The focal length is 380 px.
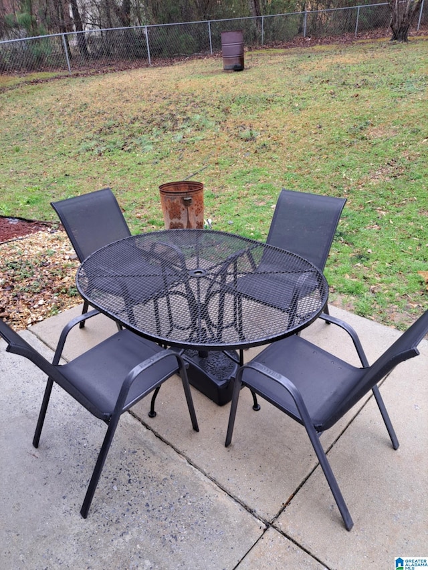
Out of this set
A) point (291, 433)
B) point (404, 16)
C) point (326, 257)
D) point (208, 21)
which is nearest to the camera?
point (291, 433)

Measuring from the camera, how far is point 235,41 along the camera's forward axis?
10008 mm

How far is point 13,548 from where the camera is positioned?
4.83 ft

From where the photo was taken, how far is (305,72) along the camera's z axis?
9.32 m

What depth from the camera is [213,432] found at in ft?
6.25

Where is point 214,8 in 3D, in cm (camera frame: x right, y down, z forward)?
(1, -1172, 1609)

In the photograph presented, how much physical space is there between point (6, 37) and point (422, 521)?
62.2 feet

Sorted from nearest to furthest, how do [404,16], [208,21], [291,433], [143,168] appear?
1. [291,433]
2. [143,168]
3. [404,16]
4. [208,21]

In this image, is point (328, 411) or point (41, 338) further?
point (41, 338)

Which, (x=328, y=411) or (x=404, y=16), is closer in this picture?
(x=328, y=411)

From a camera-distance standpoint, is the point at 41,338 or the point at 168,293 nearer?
the point at 168,293

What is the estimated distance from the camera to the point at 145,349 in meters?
1.95

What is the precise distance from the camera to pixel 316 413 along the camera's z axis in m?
1.56

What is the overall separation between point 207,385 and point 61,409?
0.81m

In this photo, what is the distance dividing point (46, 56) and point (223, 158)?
9.94 metres

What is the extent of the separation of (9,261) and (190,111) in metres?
5.69

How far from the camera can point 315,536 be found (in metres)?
1.48

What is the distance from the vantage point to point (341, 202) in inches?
102

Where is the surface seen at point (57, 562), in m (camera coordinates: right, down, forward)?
(-0.59, 1.04, 1.42)

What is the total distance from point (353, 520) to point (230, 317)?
1067 millimetres

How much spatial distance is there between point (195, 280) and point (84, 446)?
1.01 meters

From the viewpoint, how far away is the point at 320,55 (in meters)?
11.2

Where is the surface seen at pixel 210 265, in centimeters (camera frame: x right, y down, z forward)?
(-2, -12, 238)
